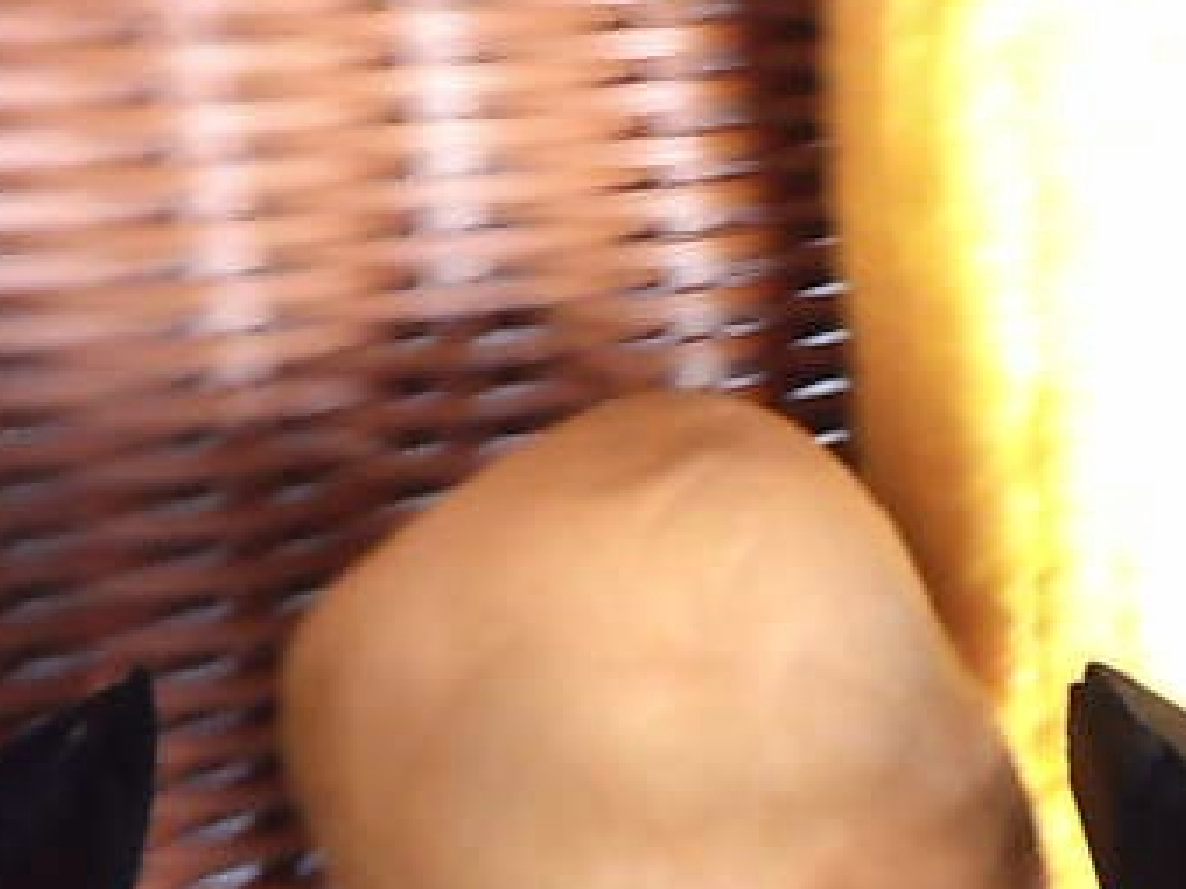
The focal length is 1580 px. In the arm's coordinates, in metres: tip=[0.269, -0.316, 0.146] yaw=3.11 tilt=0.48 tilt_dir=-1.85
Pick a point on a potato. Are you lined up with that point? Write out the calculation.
Potato: pixel (662, 824)
Spot straight below the gripper: (617, 724)
Error right in the image ≈ 0.001 m
Error up in the image ≈ -0.006 m
Image right, in the arm's axes = (cos(yaw), sin(yaw)) = (cos(3.11), sin(3.11)) = (-1.000, 0.032)
Image up, in the arm's axes = (-sin(yaw), cos(yaw)) = (-0.032, -1.000)
Move = error right × image right + error up × image up = 0.001 × (-1.000, 0.032) + (-0.006) × (-0.032, -1.000) = (-0.001, 0.006) m
Goal = tip + move = (0.269, -0.316) + (-0.001, 0.006) = (0.268, -0.310) m
Distance to move = √((-0.001)² + 0.006²) = 0.006 m
Lined up (within 0.02 m)? 0.006 < 0.02, so yes
